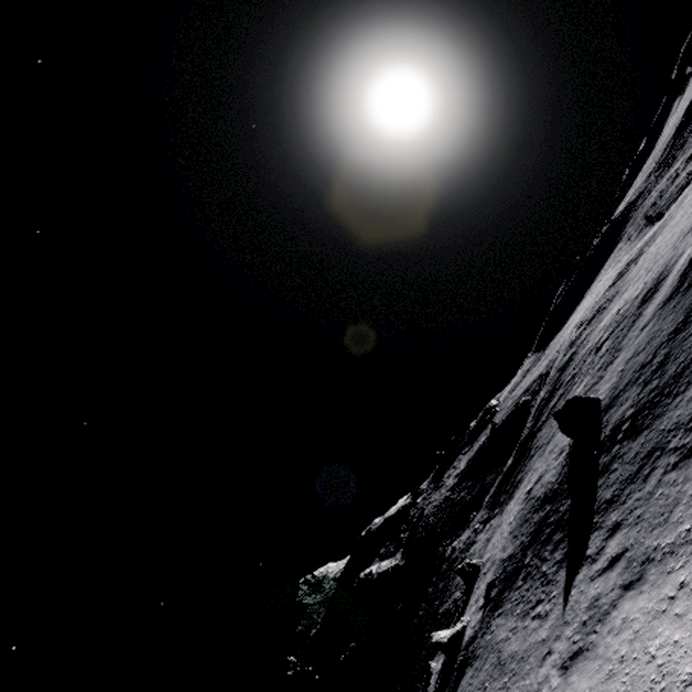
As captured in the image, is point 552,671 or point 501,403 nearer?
point 552,671

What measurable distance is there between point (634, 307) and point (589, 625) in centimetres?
1520

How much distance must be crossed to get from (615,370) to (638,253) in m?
17.6

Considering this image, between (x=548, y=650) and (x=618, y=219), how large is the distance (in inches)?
2087

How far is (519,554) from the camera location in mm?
15633

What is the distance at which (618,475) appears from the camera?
11081 millimetres

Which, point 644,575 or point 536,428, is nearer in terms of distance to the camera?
point 644,575

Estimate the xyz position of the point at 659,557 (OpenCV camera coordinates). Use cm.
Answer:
(488, 331, 712)

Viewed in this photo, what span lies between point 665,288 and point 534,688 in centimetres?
1414

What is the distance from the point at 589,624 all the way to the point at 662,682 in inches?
124

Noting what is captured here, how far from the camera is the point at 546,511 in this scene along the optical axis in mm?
15265

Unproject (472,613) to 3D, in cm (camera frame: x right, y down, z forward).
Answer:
(502, 1057, 1787)

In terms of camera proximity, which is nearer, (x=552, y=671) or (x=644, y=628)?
(x=644, y=628)

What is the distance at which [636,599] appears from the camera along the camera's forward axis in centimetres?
691

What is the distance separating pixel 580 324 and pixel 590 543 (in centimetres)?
2551

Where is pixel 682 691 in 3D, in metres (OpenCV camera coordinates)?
(3.49, 3.58, 4.58)

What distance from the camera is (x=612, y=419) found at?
1404cm

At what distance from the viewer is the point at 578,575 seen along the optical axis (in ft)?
31.8

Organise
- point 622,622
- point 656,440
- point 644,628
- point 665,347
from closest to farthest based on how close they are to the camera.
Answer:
point 644,628, point 622,622, point 656,440, point 665,347

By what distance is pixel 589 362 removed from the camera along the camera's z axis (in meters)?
22.0

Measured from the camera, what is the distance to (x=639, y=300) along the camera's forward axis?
64.2 feet

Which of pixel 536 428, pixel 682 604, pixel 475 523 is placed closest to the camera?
pixel 682 604

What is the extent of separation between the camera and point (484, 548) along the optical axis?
80.9 ft
